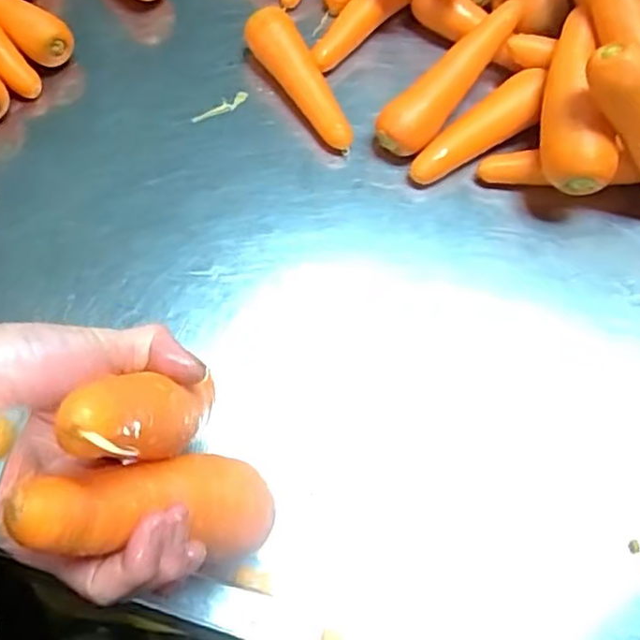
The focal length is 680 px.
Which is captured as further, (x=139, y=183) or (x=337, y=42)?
(x=337, y=42)

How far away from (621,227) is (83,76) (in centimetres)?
51.6

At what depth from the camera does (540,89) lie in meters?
0.606

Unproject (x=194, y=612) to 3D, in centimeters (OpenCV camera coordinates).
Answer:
(-7.2, 15.6, 39.9)

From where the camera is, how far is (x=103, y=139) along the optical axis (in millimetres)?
581

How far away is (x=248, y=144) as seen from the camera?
0.591 metres

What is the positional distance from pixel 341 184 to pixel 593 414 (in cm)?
25.4

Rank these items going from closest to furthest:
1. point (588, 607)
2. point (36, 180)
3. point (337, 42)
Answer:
point (588, 607) < point (36, 180) < point (337, 42)

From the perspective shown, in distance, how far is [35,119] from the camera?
608 mm

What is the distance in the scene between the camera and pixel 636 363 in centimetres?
53.2

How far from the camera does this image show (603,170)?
52.1 cm

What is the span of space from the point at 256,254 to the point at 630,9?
36.8cm

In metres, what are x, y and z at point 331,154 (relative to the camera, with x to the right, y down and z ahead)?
(0.009, -0.149, 0.593)

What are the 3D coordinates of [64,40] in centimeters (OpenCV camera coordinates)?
(-24.3, -26.5, 58.9)

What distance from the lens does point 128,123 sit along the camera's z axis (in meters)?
0.592

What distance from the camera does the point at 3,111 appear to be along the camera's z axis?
22.37 inches

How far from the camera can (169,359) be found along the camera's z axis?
0.303 m

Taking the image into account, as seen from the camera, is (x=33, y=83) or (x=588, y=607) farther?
(x=33, y=83)

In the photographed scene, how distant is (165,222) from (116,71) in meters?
0.214

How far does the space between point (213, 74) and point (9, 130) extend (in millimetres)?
202

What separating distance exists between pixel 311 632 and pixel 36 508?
22.8 centimetres

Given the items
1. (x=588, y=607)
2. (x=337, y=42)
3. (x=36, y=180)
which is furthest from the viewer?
(x=337, y=42)
